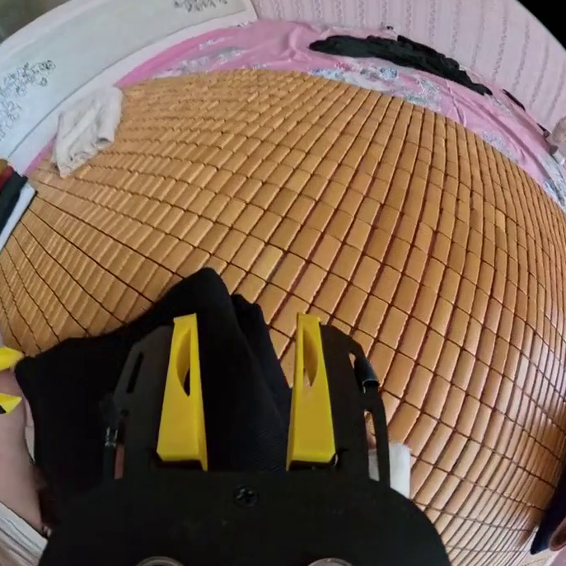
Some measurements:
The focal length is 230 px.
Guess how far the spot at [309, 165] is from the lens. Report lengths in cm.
26.3 cm
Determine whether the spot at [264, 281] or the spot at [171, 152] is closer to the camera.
the spot at [264, 281]
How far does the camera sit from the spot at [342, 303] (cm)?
19.6 cm
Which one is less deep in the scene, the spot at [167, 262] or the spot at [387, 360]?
the spot at [387, 360]
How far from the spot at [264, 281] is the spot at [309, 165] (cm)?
15.9 cm
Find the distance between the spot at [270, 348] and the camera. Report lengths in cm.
17.8 cm
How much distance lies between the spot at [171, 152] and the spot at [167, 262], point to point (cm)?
19.7 cm
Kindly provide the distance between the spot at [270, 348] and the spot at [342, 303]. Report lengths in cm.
7.2 cm
